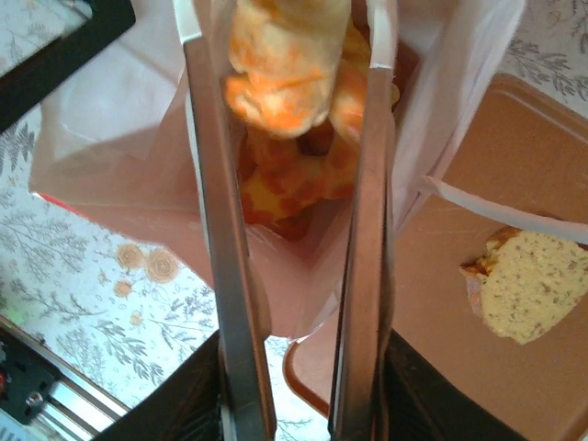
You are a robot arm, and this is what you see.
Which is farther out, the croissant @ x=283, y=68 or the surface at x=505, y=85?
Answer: the surface at x=505, y=85
